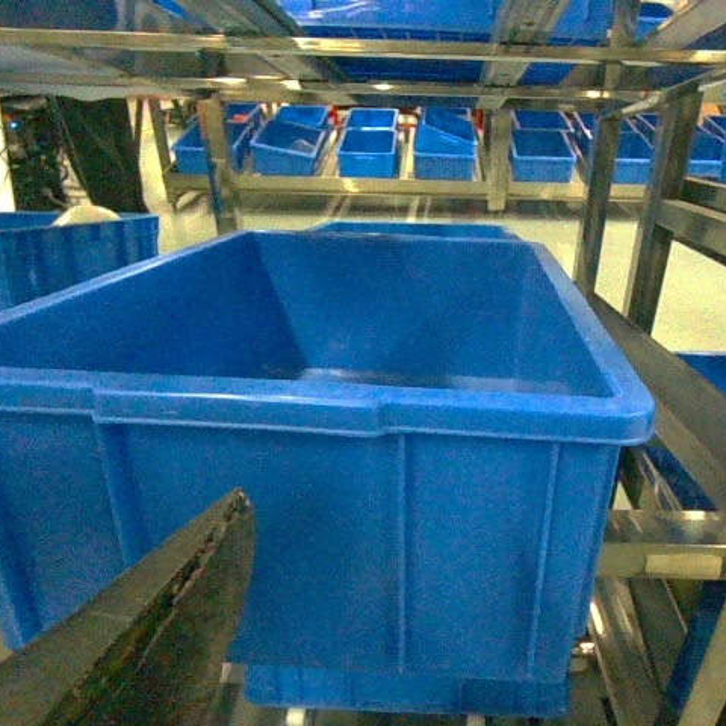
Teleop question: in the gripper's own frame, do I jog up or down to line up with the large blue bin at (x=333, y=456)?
Down.
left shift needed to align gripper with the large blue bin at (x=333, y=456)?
Yes.
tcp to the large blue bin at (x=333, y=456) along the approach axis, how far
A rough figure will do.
14 centimetres.
